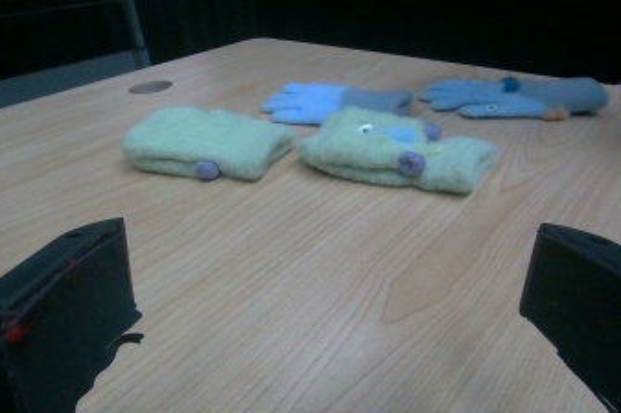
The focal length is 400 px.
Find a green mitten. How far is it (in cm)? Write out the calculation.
Position in the image: (190, 142)
Opposite edges: (127, 131), (280, 155)
Span in the image = √((280 − 127)² + (155 − 131)²) = 155 px
True span ≈ 10.9 cm
Depth = focal length × true span / span in the image = 400 × 10.9 / 155 = 28.1 cm
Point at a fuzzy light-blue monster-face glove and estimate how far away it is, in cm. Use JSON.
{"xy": [483, 98], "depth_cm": 33.1}
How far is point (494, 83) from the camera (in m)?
0.353
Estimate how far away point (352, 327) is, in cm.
16.1
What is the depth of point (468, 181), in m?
0.228
